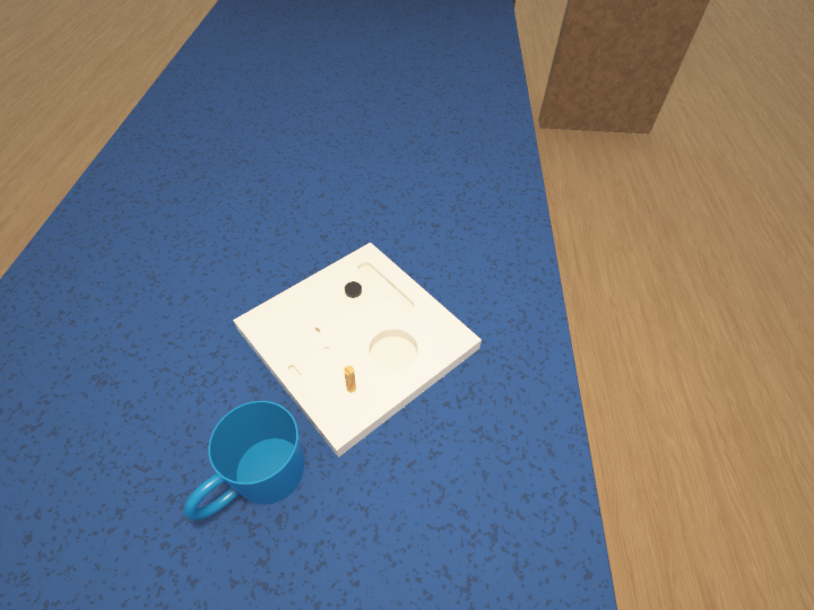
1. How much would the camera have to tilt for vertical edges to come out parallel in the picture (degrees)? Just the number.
51
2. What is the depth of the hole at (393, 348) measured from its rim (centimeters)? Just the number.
1.5
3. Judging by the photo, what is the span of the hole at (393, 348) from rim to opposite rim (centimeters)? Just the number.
5.4
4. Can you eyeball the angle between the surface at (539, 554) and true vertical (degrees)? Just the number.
90
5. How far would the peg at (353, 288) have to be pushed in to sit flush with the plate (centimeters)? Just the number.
0.6
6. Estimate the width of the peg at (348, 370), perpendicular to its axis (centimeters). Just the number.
1.0
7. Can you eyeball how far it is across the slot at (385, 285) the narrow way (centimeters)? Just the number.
2.0
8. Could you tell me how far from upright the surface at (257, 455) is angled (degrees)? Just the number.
90
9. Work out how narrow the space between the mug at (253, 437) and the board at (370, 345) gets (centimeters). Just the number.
2.3
